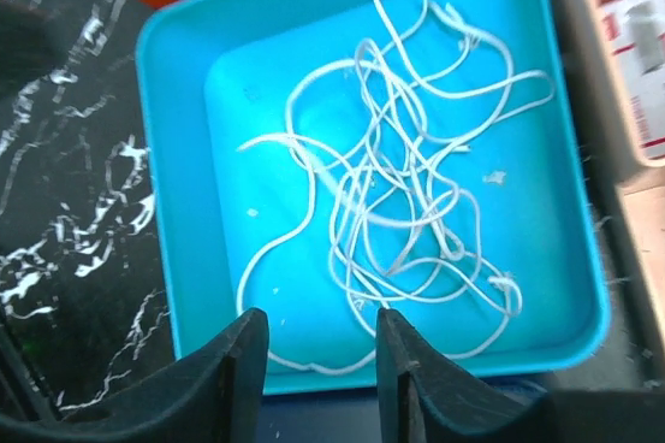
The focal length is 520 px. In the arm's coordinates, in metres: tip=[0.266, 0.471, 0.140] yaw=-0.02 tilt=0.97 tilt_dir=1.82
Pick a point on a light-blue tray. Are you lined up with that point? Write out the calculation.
Light-blue tray: pixel (233, 42)
Spot straight below the gripper: (413, 303)
Gap right in the picture: about -0.095 m
Gap up in the picture: about 0.142 m
Picture right, in the arm's axes = (cos(yaw), sin(yaw)) = (cos(-0.02), sin(-0.02)) = (1.000, -0.020)
Picture up, in the arm's axes = (-sin(yaw), cos(yaw)) = (0.020, 1.000)
Move = gap right * picture right + gap up * picture up = -0.095 * (1.000, -0.020) + 0.142 * (0.020, 1.000) = (-0.092, 0.144) m
Goal = tip + move = (0.266, 0.471) + (-0.092, 0.144) = (0.174, 0.615) m
Length of the move = sqrt((-0.092)^2 + 0.144^2) = 0.171 m
Lined up (within 0.02 m)? 0.171 >= 0.02, so no
